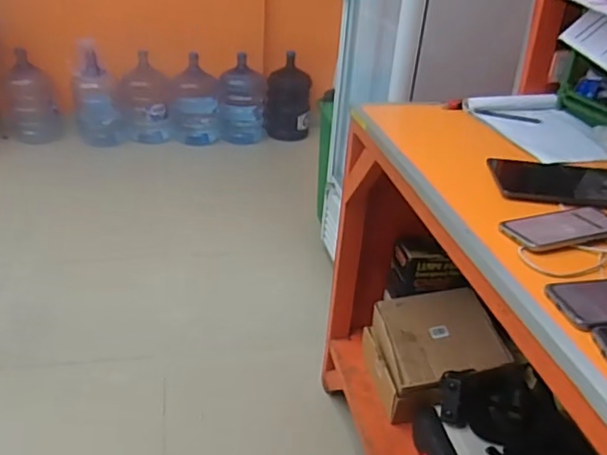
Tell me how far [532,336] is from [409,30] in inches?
38.85

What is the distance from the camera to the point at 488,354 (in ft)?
4.29

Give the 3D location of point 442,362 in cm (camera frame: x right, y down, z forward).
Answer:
(32.7, 32.0, 129.2)

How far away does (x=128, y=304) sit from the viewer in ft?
7.12

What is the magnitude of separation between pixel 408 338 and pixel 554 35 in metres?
0.73

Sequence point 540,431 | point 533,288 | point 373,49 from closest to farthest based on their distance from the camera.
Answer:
1. point 533,288
2. point 540,431
3. point 373,49

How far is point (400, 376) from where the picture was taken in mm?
1279

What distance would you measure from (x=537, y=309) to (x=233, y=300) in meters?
1.91

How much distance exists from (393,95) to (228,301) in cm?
127.7

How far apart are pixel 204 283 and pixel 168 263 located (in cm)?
22.6

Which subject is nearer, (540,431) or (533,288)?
(533,288)

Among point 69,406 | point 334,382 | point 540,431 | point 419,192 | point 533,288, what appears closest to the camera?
point 533,288

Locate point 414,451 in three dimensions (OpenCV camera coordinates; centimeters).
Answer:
(25.1, 50.6, 121.8)

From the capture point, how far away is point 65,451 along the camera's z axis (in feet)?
5.28

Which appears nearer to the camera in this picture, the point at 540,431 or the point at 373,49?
the point at 540,431

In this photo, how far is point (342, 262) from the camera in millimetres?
1443

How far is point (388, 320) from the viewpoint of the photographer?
1381 mm

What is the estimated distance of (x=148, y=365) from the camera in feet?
6.44

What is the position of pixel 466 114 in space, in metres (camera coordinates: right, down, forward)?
(0.354, -0.242, 1.255)

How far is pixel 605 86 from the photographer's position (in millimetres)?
1187

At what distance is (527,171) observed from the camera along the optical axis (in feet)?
4.29

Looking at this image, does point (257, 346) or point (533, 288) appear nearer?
point (533, 288)

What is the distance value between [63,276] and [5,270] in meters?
0.21
